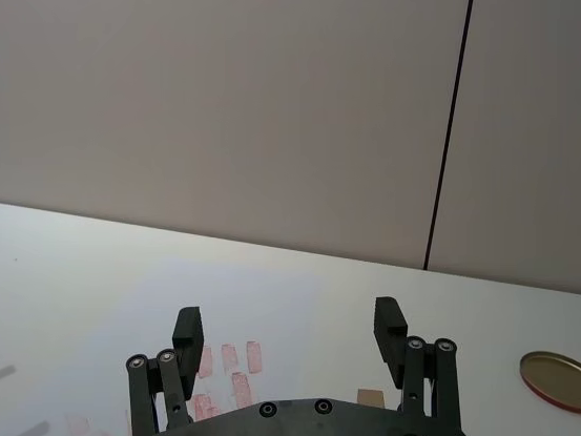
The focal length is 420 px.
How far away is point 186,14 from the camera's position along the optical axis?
49.1cm

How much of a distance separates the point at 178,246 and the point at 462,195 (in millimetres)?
374

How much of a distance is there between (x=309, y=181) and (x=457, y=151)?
180 mm

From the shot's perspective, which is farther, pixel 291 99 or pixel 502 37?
pixel 291 99

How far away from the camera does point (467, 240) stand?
51.4 centimetres

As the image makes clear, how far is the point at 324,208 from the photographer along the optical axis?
0.549m

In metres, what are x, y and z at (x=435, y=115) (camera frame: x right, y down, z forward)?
(0.162, -0.116, 0.465)

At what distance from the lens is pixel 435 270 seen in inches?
21.32

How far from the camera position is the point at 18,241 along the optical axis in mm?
581

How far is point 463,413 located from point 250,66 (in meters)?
0.421

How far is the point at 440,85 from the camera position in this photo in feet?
1.479

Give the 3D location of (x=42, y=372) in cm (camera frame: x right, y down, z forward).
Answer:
(-22.1, 13.8, 36.1)

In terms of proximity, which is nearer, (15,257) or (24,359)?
(24,359)

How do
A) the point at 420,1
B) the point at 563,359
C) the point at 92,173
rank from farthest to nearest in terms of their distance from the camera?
the point at 92,173, the point at 420,1, the point at 563,359

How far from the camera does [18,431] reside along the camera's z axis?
311mm

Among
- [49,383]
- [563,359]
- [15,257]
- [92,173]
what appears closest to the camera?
[49,383]

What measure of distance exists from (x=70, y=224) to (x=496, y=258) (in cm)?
60.7

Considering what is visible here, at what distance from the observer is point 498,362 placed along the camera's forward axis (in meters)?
0.394

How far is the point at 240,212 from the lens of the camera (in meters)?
0.585

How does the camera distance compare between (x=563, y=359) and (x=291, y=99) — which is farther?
(x=291, y=99)

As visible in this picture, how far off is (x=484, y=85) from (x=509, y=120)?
0.152 feet

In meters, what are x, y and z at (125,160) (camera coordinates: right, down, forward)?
(-0.245, -0.086, 0.602)

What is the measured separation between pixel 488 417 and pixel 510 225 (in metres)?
0.239
